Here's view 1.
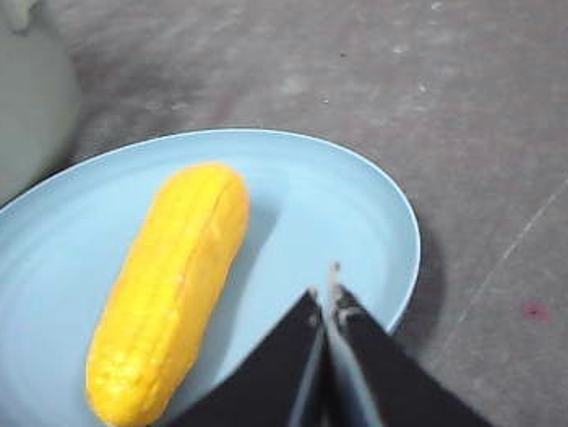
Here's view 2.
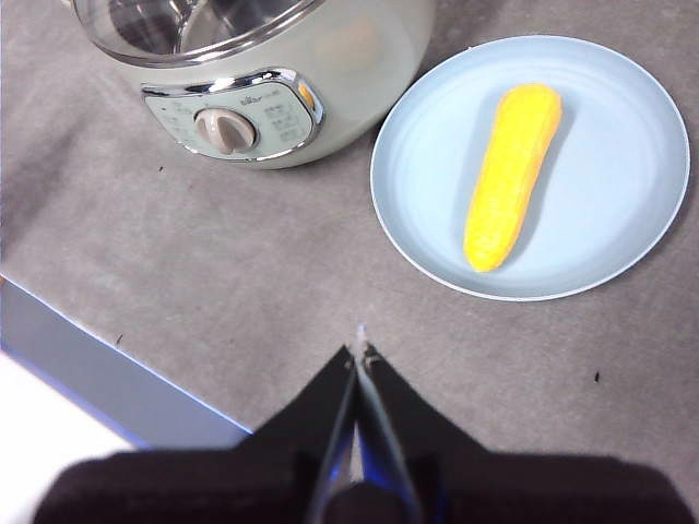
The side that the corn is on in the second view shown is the right.
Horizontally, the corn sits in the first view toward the left.
